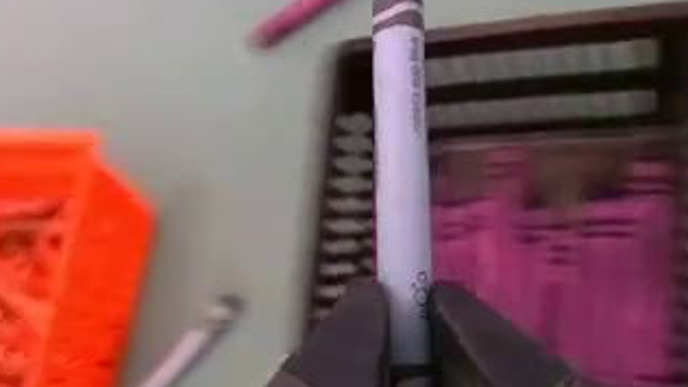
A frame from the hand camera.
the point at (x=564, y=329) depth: 22.7 centimeters
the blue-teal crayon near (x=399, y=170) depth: 10.8 centimeters
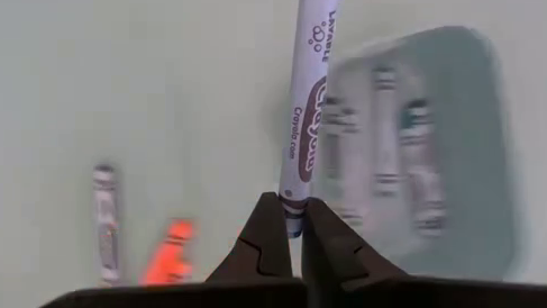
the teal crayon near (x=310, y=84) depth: 7.9 centimeters
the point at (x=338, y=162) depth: 21.6 centimeters
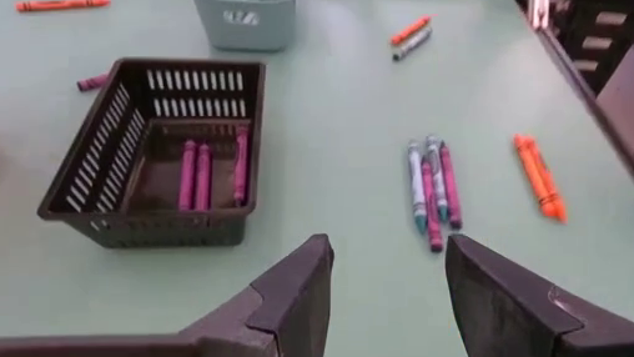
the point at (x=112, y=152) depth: 29.3 centimeters
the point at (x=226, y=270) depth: 26.3 centimeters
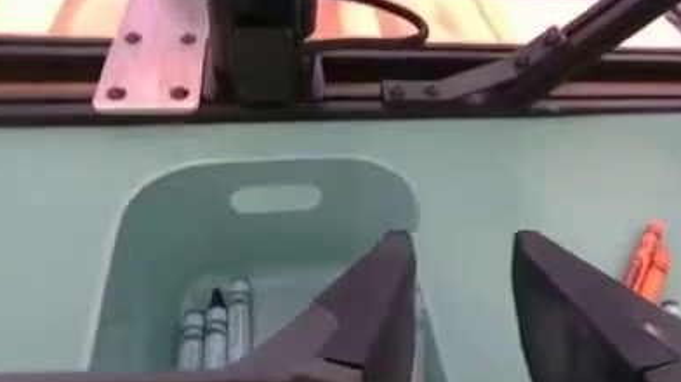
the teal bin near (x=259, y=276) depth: 24.8 centimeters
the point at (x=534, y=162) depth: 32.2 centimeters
